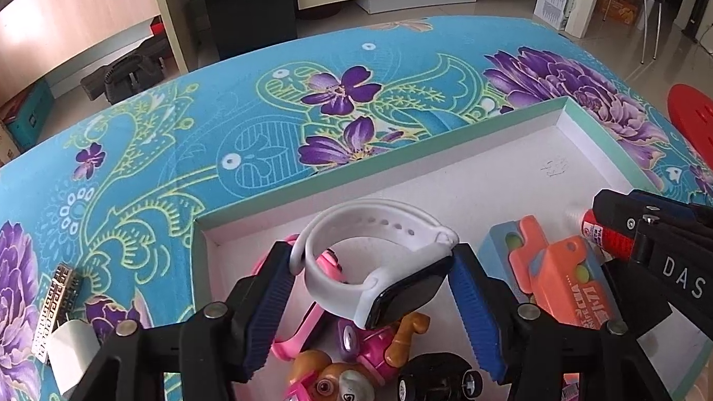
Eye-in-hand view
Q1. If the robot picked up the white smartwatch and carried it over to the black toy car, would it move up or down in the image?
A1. Down.

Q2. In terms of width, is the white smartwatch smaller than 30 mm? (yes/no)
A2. No.

